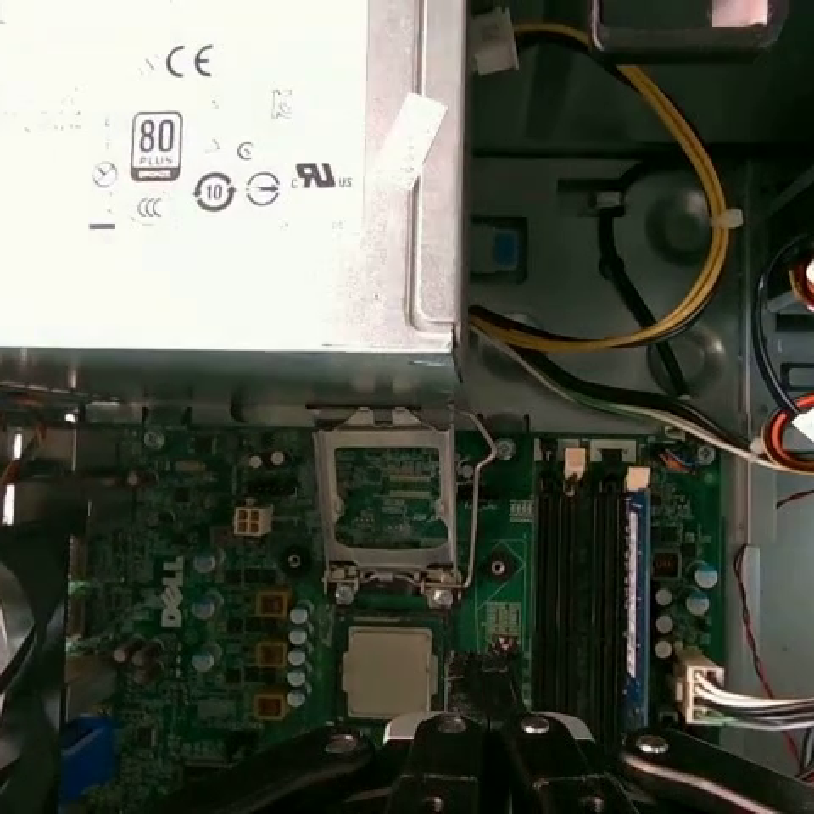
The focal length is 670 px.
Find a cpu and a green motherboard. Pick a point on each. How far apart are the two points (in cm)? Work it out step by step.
Cpu: at (390, 670), depth ≈ 24.0 cm
Green motherboard: at (206, 579), depth ≈ 25.1 cm
Difference in the image plane ≈ 7.6 cm
Depth difference = 25.1 - 24.0 = 1.1 cm
Total distance = sqrt(difference in the image plane^2 + depth difference^2) = sqrt(7.6^2 + 1.1^2) = 7.7 cm
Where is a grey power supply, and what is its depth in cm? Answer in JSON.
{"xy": [153, 170], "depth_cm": 11.2}
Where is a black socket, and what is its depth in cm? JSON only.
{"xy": [294, 558], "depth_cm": 24.8}
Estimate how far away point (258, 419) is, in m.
0.261
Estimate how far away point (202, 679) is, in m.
0.248
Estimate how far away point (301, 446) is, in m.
0.251
